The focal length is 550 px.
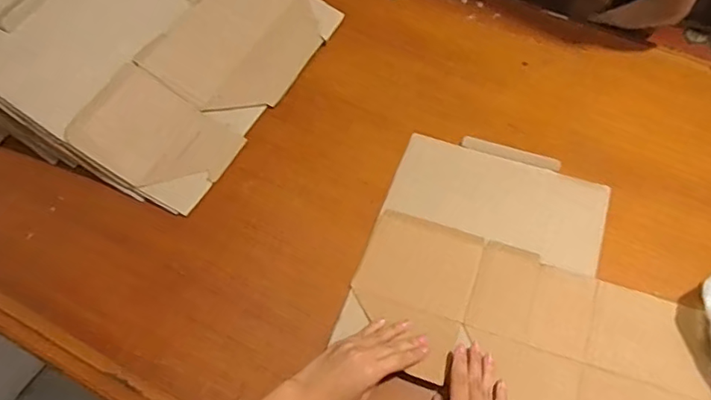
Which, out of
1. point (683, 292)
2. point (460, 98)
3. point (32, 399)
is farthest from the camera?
point (32, 399)

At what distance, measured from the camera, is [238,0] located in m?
0.840

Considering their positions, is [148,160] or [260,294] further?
[148,160]

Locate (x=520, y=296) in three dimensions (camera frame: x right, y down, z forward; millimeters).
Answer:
(191, 112, 626)

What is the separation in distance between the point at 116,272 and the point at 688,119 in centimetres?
77.4

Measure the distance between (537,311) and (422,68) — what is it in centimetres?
39.3

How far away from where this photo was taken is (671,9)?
2.437 feet

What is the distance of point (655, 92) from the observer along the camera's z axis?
0.756 m

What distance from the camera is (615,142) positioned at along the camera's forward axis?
2.425 ft

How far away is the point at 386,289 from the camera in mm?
641

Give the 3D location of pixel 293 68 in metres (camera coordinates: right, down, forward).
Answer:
(-0.090, -0.194, 0.817)

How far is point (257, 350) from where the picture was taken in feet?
2.072

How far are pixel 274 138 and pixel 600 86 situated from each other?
47.2cm

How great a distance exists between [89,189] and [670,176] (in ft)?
2.546

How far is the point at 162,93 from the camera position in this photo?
0.766 metres

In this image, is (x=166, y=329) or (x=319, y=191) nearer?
(x=166, y=329)

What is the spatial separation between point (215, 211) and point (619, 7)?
0.665 metres

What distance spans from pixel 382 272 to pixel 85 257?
37.2cm

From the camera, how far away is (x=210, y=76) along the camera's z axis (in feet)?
2.603

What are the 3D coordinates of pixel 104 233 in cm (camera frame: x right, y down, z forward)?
(-31.8, 4.3, 71.8)

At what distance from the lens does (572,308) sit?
614 millimetres

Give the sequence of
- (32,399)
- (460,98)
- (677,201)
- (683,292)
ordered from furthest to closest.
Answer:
(32,399)
(460,98)
(677,201)
(683,292)

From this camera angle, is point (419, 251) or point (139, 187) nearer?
point (419, 251)
